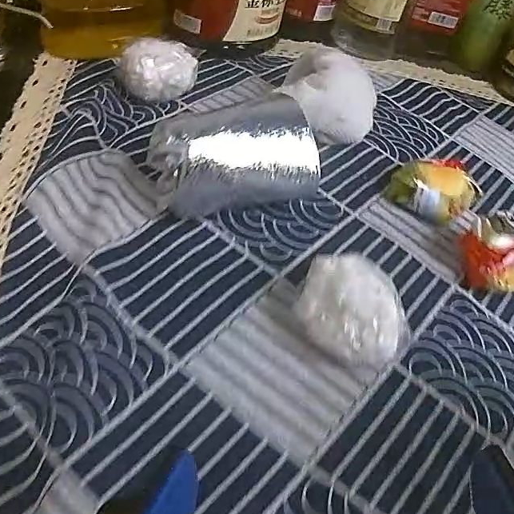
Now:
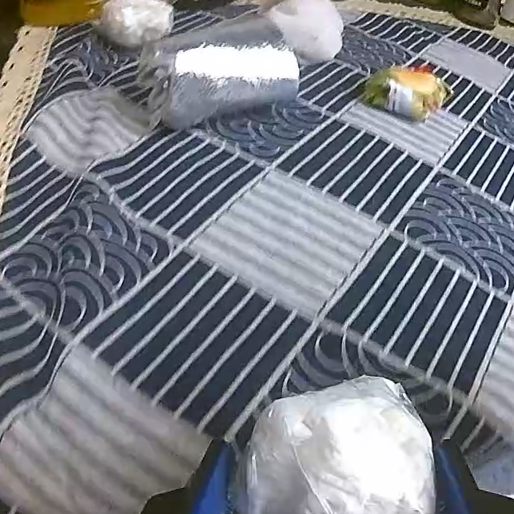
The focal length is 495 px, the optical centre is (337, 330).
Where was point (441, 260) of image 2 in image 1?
[442, 401]
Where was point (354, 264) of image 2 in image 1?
[352, 403]
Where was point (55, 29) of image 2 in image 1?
[74, 63]
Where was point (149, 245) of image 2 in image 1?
[144, 359]
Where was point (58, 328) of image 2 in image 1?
[48, 447]
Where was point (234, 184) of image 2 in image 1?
[239, 293]
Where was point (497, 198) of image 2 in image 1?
[510, 324]
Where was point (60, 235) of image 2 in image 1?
[54, 334]
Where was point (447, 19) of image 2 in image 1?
[486, 91]
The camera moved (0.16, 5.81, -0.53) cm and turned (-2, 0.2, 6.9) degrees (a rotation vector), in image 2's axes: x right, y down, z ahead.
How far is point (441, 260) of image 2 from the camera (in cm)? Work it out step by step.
Same point in image 1: (442, 401)
Lens distortion: small
With the camera's turn undone = (442, 401) rotated by (2, -0.2, -6.9) degrees = (446, 371)
Parallax in y = 371 − 260 = 111 px
Pixels from centre = 371 − 330 = 41 px
Depth = (focal length × move down − pixels from centre × move ahead) ÷ parallax = (495 × 5.81 − 41 × (-0.53)) ÷ 111 = (2875.95 − (-21.73)) ÷ 111 = 2897.68 ÷ 111 = 26.1 cm
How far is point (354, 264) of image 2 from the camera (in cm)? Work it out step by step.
Same point in image 1: (352, 403)
Lens distortion: small
With the camera's turn undone = (352, 403) rotated by (2, -0.2, -6.9) degrees = (358, 383)
Parallax in y = 383 − 264 = 119 px
Pixels from centre = 383 − 330 = 53 px
Depth = (focal length × move down − pixels from centre × move ahead) ÷ parallax = (495 × 5.81 − 53 × (-0.53)) ÷ 119 = (2875.95 − (-28.09)) ÷ 119 = 2904.04 ÷ 119 = 24.4 cm
